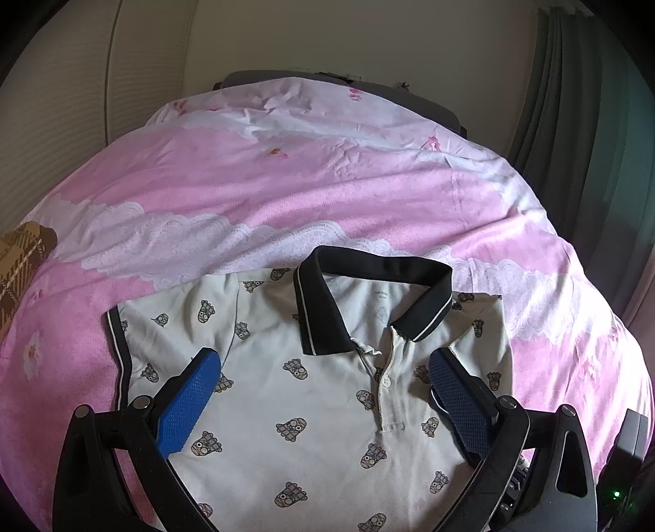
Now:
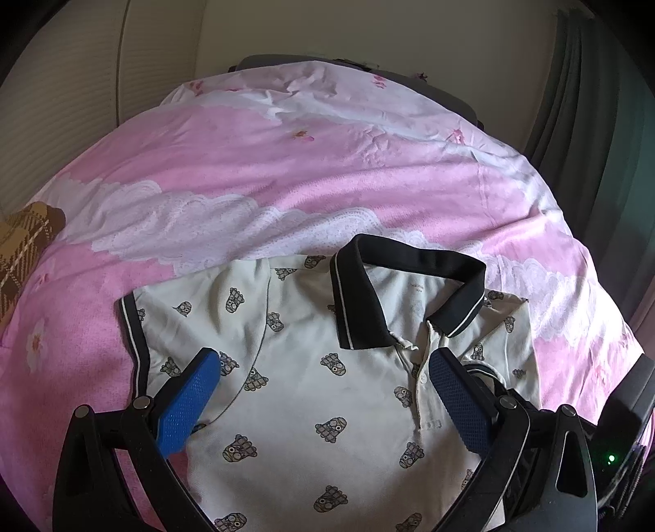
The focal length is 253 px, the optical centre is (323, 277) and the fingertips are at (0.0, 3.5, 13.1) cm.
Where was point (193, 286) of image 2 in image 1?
[170, 300]
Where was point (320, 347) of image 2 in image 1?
[284, 353]
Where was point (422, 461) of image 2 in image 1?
[384, 462]
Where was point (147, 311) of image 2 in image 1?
[130, 322]
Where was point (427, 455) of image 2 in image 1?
[390, 456]
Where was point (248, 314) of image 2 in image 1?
[219, 324]
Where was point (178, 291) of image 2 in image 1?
[157, 305]
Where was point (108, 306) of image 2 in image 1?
[97, 319]
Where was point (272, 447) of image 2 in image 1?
[235, 444]
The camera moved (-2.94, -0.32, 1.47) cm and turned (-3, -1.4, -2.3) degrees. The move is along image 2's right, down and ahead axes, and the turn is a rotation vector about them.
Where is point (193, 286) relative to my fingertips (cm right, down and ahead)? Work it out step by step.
Match in image 1: (170, 300)
Lens distortion: too large to triangulate
Estimated depth ~ 20.7 cm
Right of the camera ~ -11.7 cm
Down from the camera ~ 0.8 cm
Offset = (right, down, depth) - fingertips = (-11.7, 0.8, 20.7) - (0.0, 3.5, 13.1) = (-11.7, -2.7, 7.6) cm
Between the fingers? no
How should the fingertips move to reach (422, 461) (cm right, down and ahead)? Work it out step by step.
Match in image 1: (384, 462)
Lens distortion: too large to triangulate
Estimated depth ~ 14.1 cm
Right of the camera ~ 7.4 cm
Down from the camera ~ 13.8 cm
Offset = (right, down, depth) - fingertips = (7.4, 13.8, 14.1) - (0.0, 3.5, 13.1) = (7.4, 10.3, 1.0) cm
Between the fingers? no
